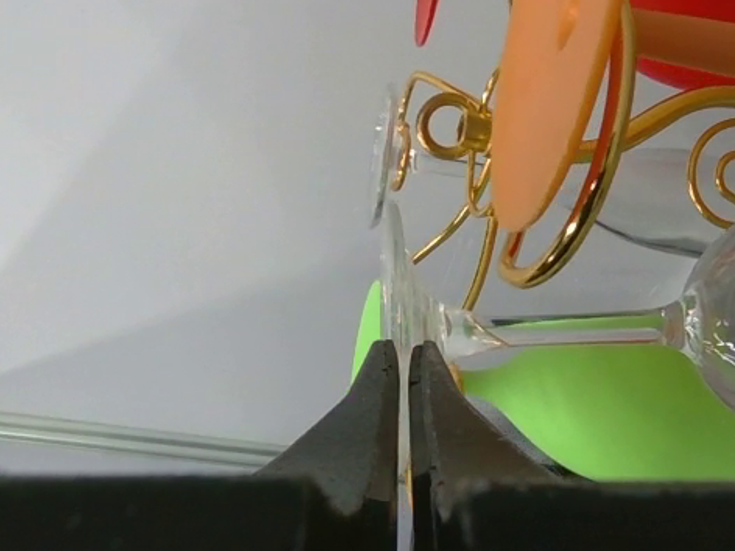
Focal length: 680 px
Depth estimate for pixel column 215, row 282, please. In centimeters, please. Answer: It's about 73.4 cm away.
Tell me how far into the scene pixel column 463, row 41 sits, measured from the camera. In centimeters, please. Answer: It's about 49.7 cm away.
What is the direct line distance between pixel column 374, row 419 and pixel column 221, row 245? In centimeters, please. Answer: The distance is about 61.0 cm.
how much further back is pixel column 633, row 266 compared to pixel column 374, row 419
In centimeters, please. Answer: About 56.3 cm.
